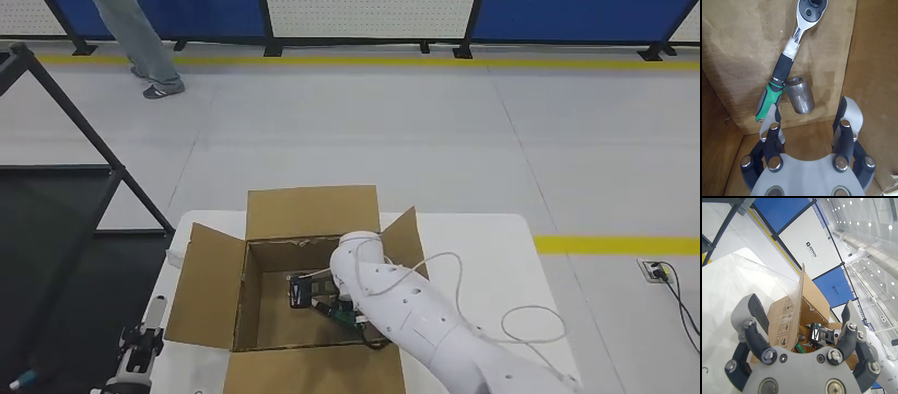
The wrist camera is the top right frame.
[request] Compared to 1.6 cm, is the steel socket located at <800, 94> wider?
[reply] yes
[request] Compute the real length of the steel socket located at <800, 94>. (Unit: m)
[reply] 0.061 m
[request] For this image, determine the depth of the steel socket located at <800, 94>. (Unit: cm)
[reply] 12.9 cm
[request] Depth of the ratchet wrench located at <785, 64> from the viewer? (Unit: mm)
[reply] 119 mm
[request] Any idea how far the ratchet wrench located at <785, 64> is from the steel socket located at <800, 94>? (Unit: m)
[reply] 0.045 m
